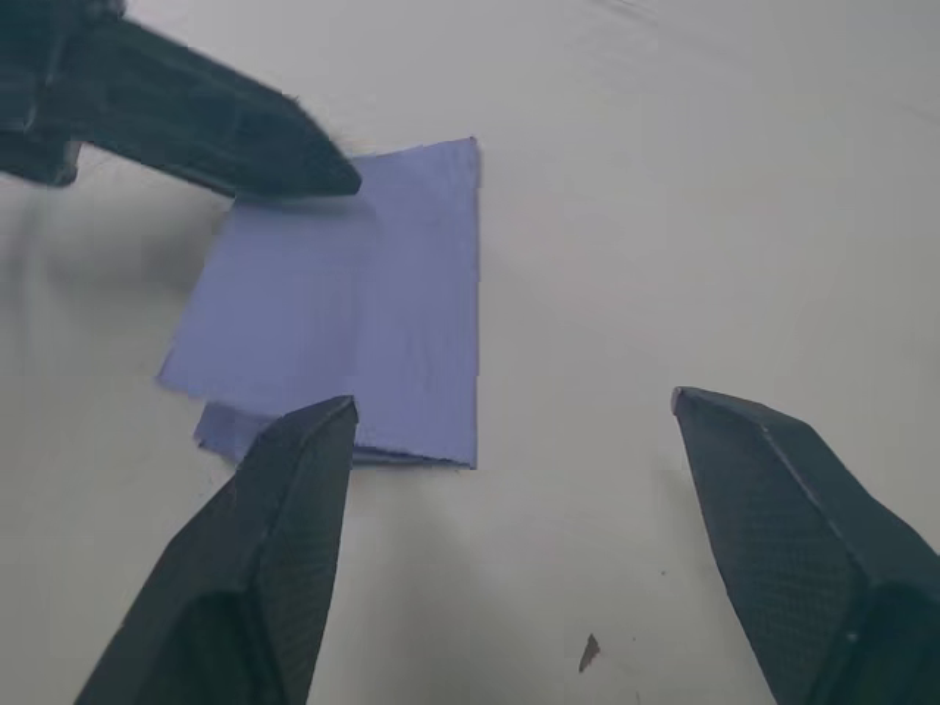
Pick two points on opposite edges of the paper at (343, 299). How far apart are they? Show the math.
Actual span ≈ 8.2 cm
Edge pixels: (193, 297), (476, 302)
Span in the image = √((476 - 193)² + (302 - 297)²) = 283 px
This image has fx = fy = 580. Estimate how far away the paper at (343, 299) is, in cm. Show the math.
Distance from the camera = focal length · actual span / span in the image = 580 · 8.2 / 283 = 16.8 cm
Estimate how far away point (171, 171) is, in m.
0.160
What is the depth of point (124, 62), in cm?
14.2
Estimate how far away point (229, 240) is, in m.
0.175
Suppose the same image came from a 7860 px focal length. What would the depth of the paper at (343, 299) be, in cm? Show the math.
Distance from the camera = focal length · actual span / span in the image = 7860 · 8.2 / 283 = 227.7 cm
